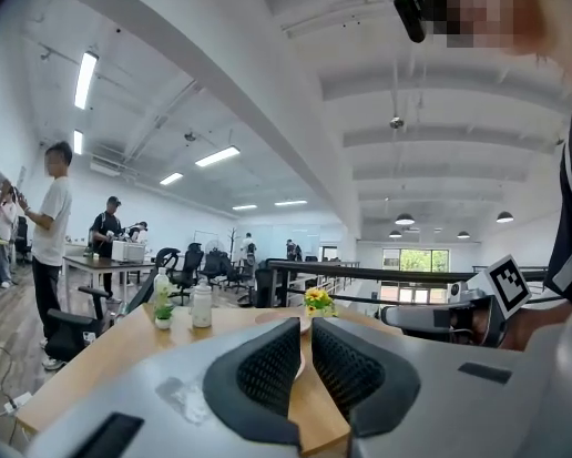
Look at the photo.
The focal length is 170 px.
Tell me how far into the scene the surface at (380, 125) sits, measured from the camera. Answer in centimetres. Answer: 282.7
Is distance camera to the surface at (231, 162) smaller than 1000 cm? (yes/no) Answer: yes
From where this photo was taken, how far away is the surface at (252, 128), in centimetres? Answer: 136.0
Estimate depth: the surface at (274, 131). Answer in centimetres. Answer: 139.8
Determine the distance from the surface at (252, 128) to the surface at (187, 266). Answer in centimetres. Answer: 255.5
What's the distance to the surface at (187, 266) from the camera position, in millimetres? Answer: 2781
